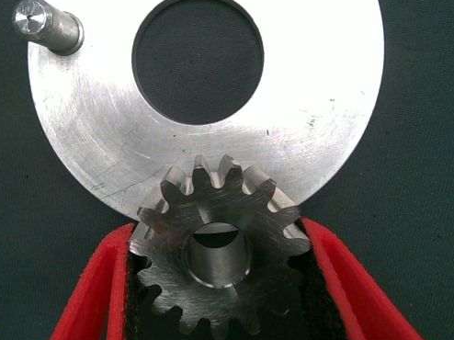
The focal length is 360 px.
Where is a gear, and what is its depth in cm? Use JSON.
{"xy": [221, 251], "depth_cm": 9.1}
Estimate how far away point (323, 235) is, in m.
0.079
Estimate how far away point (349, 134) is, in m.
0.133
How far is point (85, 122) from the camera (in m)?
0.142
